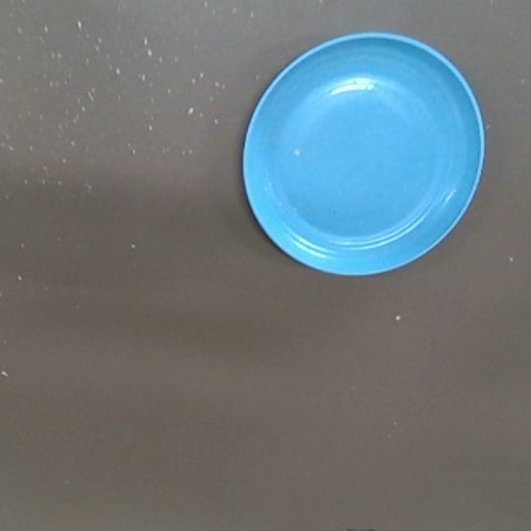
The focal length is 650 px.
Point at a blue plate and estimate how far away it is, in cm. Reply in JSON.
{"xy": [365, 143], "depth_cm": 54.2}
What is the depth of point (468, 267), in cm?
59.2
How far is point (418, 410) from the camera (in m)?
0.65
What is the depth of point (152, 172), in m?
0.56
